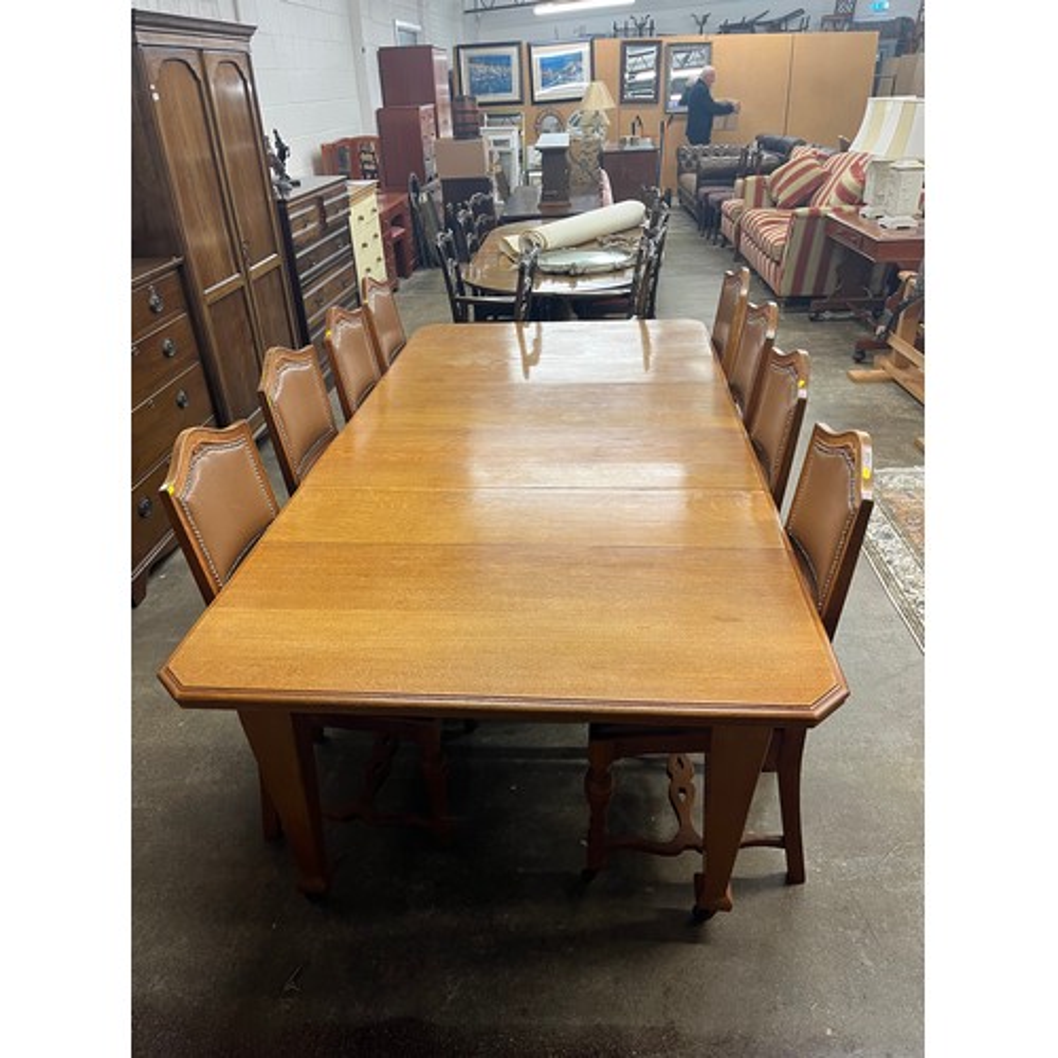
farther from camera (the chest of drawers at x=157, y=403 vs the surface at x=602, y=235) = surface at x=602, y=235
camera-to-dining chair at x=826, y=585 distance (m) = 1.83
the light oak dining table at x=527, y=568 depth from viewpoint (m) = 1.87
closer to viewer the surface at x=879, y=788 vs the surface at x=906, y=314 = surface at x=879, y=788
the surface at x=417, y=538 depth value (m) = 1.95
